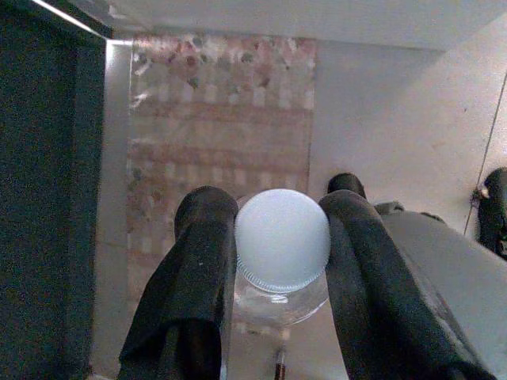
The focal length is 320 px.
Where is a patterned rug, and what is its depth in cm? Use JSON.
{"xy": [223, 103], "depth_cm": 65.7}
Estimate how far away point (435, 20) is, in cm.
47.7
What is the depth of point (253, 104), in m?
0.65
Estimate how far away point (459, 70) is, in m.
0.58
